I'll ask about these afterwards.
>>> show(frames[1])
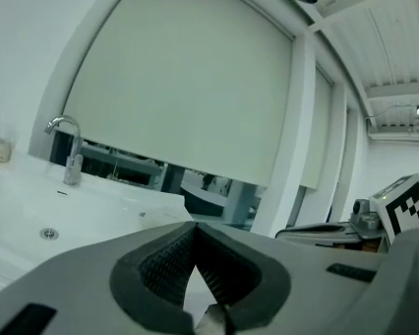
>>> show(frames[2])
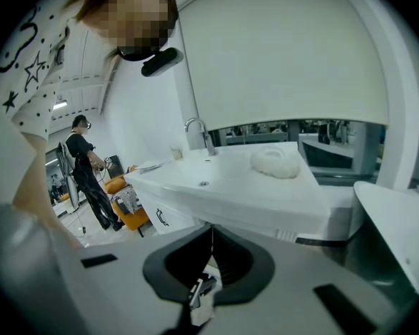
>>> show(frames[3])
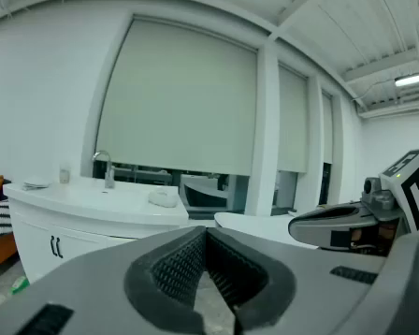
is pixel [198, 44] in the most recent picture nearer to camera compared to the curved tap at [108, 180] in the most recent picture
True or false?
false
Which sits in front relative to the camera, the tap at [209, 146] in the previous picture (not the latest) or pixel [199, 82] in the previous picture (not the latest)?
the tap at [209, 146] in the previous picture (not the latest)
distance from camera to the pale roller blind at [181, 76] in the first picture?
0.767 m
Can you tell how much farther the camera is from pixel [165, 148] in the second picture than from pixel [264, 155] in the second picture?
0.741 m
